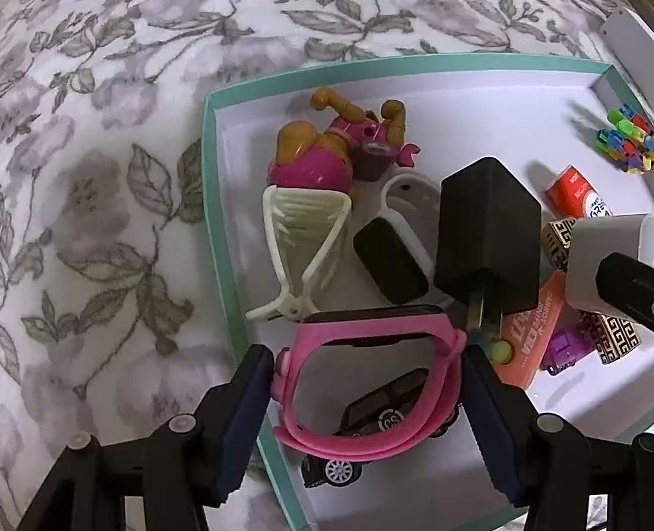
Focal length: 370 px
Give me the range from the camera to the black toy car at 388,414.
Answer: 5.0 in
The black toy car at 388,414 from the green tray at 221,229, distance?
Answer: 4.0 in
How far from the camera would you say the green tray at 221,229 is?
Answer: 6.1 in
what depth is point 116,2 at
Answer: 9.3 in
